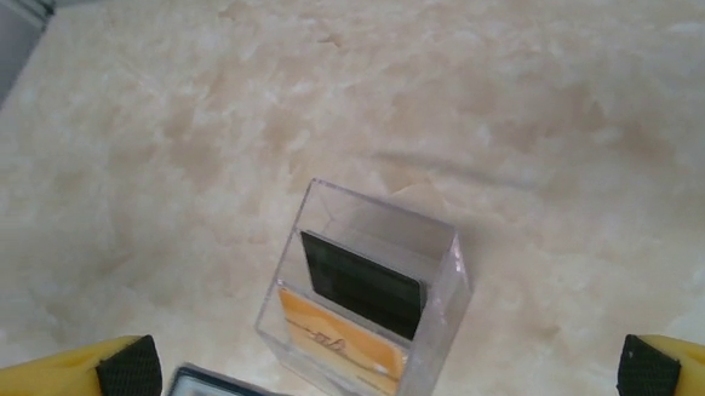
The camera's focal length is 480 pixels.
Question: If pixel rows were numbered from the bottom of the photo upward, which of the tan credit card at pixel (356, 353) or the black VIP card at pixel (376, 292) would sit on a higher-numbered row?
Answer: The black VIP card.

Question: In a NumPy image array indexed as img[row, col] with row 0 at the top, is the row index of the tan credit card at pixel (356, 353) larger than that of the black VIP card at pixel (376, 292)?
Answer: Yes.

